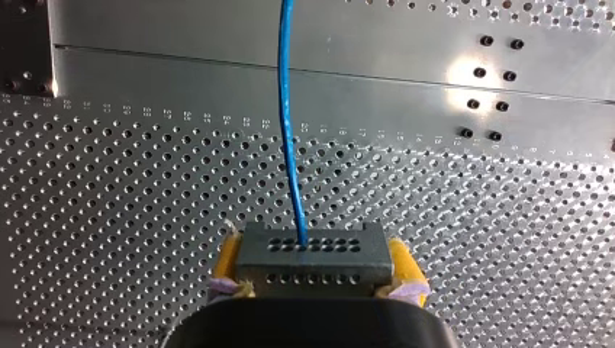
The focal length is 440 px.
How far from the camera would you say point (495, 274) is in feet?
1.652

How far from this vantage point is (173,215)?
1.564 ft

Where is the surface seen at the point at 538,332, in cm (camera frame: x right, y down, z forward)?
(27.6, 17.7, 52.8)

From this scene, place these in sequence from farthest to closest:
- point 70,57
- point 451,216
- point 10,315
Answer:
point 10,315 > point 451,216 > point 70,57

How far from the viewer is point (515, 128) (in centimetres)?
45.1

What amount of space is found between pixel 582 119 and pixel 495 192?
111 millimetres

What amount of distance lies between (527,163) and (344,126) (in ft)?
0.648

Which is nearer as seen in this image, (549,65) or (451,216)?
(549,65)

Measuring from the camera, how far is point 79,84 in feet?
1.421

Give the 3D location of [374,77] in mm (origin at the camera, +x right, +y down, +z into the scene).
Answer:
(65, -108, 436)

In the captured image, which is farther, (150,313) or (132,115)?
(150,313)

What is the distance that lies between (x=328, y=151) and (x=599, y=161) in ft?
0.940

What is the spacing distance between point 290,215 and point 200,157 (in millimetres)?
114

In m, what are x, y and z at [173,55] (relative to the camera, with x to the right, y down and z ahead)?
(-0.132, -0.126, 0.425)

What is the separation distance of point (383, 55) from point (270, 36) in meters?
0.111

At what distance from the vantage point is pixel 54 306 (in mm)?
511

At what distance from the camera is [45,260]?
1.613 ft

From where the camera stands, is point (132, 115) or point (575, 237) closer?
point (132, 115)

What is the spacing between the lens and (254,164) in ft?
1.509

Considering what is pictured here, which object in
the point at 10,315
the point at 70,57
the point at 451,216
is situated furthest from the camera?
the point at 10,315

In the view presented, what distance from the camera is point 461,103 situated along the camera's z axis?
0.443 m

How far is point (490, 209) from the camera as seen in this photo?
0.479 metres

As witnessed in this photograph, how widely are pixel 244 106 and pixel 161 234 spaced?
6.71 inches
